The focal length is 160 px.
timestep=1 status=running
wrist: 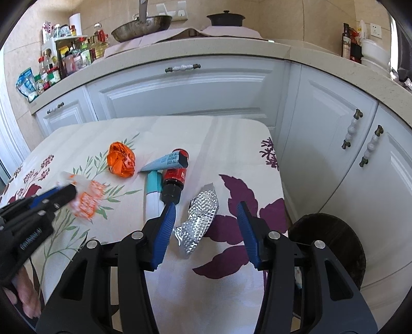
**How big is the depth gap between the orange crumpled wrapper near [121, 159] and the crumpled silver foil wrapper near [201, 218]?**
5.0 centimeters

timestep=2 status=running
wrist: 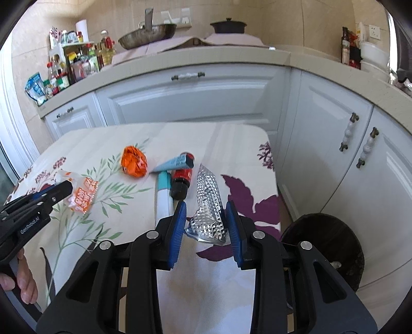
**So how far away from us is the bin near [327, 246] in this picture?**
31.8 centimeters

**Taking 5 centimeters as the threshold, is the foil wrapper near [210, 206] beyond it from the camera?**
yes

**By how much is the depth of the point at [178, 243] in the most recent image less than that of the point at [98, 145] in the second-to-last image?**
18.5 centimeters

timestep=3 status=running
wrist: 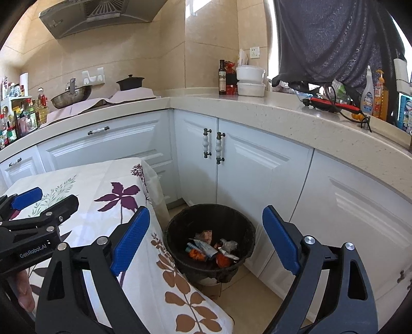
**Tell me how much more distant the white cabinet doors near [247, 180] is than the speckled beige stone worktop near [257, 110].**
14.7 centimeters

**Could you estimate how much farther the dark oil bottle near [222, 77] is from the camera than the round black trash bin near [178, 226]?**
36.1 centimeters

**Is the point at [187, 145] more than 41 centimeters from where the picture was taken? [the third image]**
yes

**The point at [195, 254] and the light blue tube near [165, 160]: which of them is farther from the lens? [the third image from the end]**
the light blue tube near [165, 160]

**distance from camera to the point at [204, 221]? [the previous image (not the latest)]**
10.9 centimeters

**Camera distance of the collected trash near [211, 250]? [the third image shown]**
48.3 centimeters

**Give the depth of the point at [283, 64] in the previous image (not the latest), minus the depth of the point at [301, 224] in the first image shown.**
16.0 centimeters

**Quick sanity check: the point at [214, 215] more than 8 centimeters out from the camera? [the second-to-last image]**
yes

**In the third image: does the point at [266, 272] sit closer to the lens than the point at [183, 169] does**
yes

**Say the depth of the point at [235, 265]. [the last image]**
34.2 centimeters

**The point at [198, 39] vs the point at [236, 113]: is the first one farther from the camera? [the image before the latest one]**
no

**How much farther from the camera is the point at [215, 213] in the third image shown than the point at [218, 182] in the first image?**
37.4 centimeters

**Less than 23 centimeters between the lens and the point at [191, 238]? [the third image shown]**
no

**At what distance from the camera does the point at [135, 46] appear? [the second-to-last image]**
54.5 centimeters

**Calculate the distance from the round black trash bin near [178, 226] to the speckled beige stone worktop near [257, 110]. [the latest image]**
43.5 centimeters

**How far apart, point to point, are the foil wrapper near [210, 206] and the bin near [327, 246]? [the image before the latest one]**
45.5 centimeters

